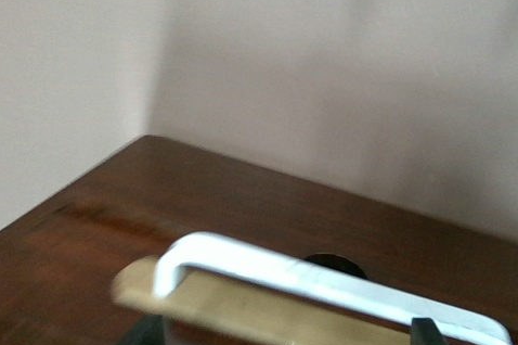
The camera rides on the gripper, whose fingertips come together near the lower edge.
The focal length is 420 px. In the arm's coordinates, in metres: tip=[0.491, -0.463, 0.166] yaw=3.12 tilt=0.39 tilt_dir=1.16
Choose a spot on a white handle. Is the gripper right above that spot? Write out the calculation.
White handle: at (333, 283)
Going straight down, the gripper lands at: (298, 296)
Offset right in the picture ~ 0.016 m
Offset up in the picture ~ 0.005 m
Picture right, in the arm's axes = (cos(yaw), sin(yaw)) = (cos(3.12), sin(3.12)) = (-1.000, 0.022)
Picture up, in the arm's axes = (-sin(yaw), cos(yaw)) = (-0.022, -1.000)
Move = offset right * picture right + offset up * picture up = 0.016 * (-1.000, 0.022) + 0.005 * (-0.022, -1.000) = (-0.016, -0.005) m
Target = tip + move = (0.491, -0.463) + (-0.016, -0.005) = (0.475, -0.468) m
Distance to move = sqrt((-0.016)**2 + (-0.005)**2) = 0.017 m
Lined up (within 0.02 m)? 0.017 < 0.02, so yes
